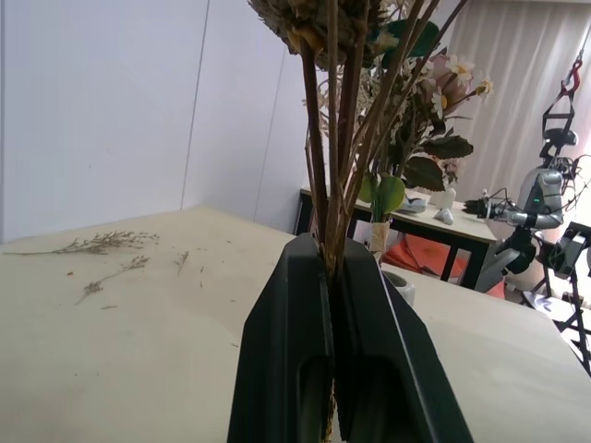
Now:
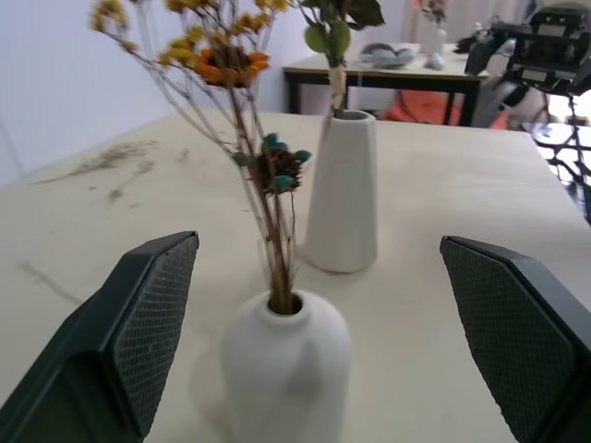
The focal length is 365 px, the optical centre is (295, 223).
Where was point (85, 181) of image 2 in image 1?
[66, 263]
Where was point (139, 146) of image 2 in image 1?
[139, 237]
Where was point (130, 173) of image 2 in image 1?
[118, 266]
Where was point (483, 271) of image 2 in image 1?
on the gripper
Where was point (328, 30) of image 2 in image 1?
[378, 182]
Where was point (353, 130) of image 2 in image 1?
hidden
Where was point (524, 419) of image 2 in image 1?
on the gripper
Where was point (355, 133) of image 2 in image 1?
hidden
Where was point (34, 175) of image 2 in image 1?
[15, 244]
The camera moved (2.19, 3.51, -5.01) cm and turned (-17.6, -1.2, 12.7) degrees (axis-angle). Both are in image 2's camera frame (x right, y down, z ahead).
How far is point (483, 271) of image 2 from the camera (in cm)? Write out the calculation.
Same point in image 1: it moves with the camera, so can't triangulate
Estimated depth ≈ 8.3 cm
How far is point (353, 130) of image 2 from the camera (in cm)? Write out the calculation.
Same point in image 1: hidden, so can't triangulate
Estimated depth ≈ 29.6 cm
